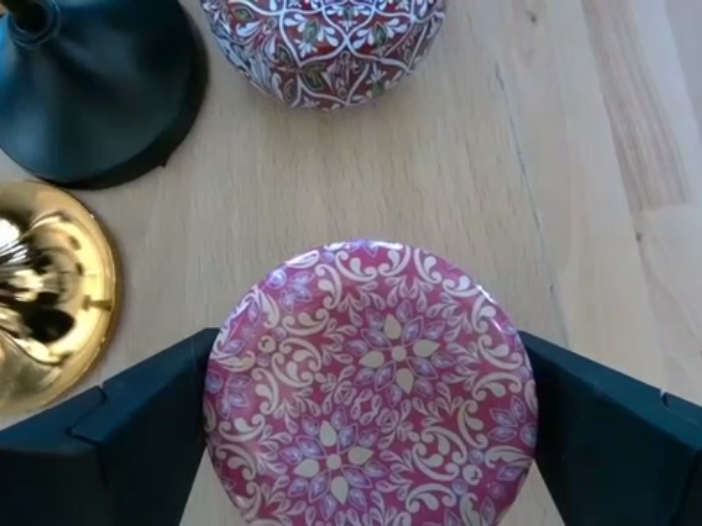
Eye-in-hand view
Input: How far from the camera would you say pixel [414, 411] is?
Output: Approx. 9.1 cm.
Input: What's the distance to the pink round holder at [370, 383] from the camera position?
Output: Approx. 9.1 cm.
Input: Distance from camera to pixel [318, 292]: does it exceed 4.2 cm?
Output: Yes.
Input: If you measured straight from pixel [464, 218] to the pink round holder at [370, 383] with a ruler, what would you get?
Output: Approx. 6.3 cm.
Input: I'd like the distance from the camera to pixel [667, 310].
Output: Approx. 27.2 cm.
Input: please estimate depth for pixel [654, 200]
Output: Approx. 28.2 cm.
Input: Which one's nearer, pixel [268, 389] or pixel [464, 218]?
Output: Pixel [268, 389].
